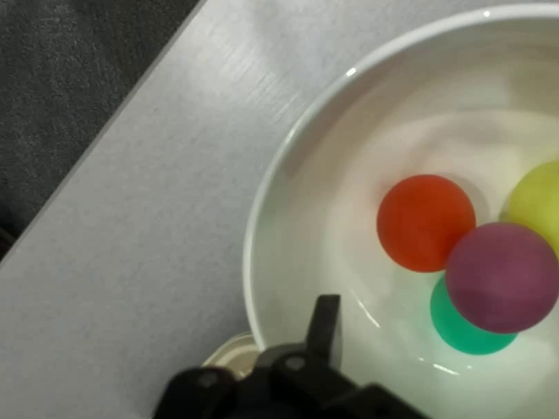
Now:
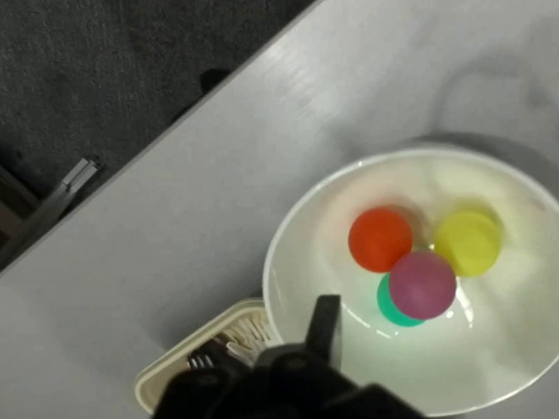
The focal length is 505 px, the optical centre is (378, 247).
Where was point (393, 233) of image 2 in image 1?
[444, 206]
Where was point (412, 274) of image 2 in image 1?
[481, 255]
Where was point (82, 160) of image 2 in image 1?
hidden
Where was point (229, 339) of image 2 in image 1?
hidden
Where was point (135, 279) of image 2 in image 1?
[104, 332]
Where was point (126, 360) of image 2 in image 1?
out of view
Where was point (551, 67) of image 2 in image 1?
out of view
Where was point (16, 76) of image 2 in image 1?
[44, 161]
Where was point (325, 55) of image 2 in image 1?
out of view
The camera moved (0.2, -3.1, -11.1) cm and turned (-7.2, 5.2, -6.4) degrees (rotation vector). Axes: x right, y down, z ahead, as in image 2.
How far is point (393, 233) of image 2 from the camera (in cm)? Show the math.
In image 1: (444, 206)
Lens distortion: small
Without the rotation = (444, 206) rotated by (7.2, -5.2, 6.4) degrees = (406, 147)
Shift in y = 147 − 233 = -86 px
Pixels from centre = 147 − 247 = -100 px
Depth = (focal length × move down − pixels from centre × move ahead) / shift = (505 × (-3.1) − (-100) × (-11.1)) / (-86) = (-1565.5 − 1110) / (-86) = -2675.5 / (-86) = 31.1 cm
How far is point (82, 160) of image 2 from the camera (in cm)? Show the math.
In image 1: hidden, so can't triangulate
Estimated depth ≈ 117.4 cm
